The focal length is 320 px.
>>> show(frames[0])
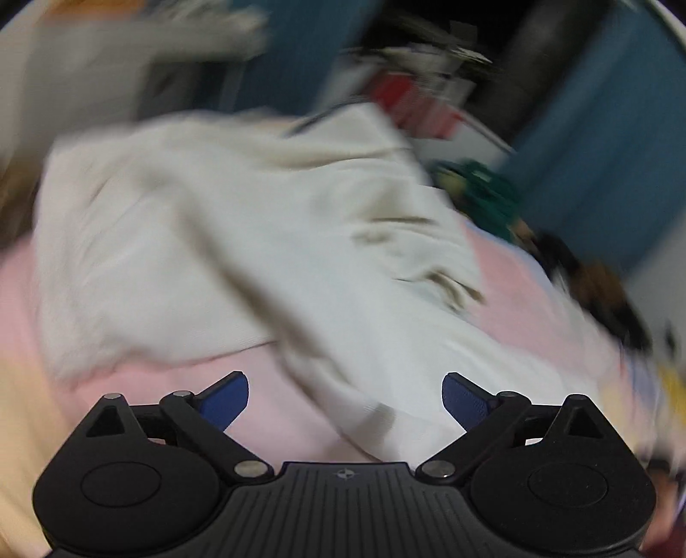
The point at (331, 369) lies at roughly 23.7 cm from the camera.
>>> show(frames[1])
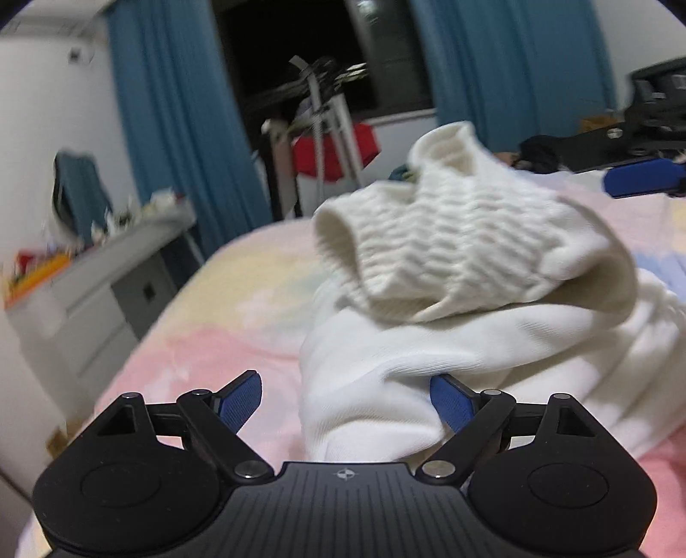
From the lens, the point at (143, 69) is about 157.3 cm away.
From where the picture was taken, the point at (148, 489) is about 4.7 cm away.
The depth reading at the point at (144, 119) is 177.8 cm.
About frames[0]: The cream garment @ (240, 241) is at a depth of 23.8 cm.
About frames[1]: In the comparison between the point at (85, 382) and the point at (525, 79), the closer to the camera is the point at (85, 382).
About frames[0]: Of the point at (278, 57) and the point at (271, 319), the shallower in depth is the point at (271, 319).
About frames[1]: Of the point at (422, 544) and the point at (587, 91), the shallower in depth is the point at (422, 544).
